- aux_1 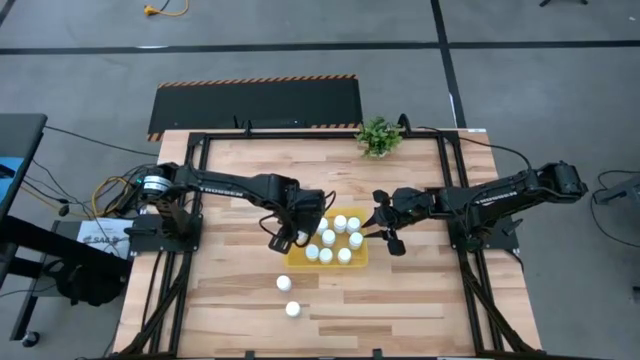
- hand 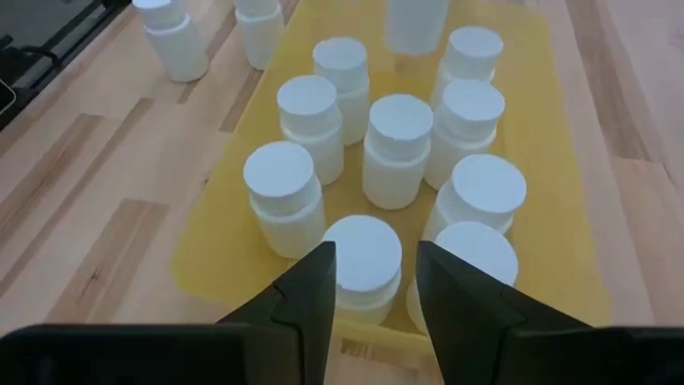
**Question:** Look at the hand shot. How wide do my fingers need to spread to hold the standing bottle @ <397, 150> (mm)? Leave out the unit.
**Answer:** 38

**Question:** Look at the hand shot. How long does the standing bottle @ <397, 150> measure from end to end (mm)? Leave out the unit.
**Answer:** 74

